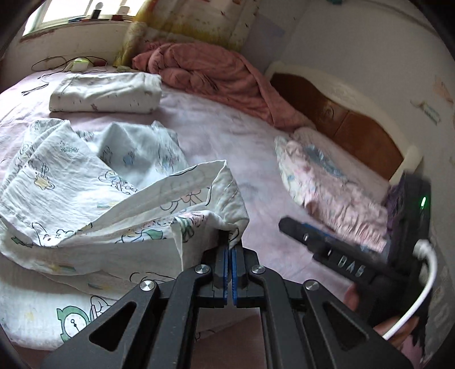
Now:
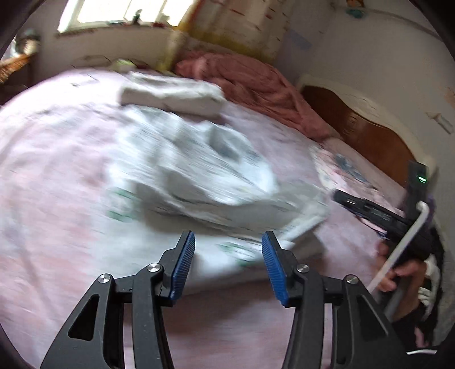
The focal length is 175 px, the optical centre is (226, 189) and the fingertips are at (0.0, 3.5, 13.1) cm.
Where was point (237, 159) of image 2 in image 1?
[144, 167]
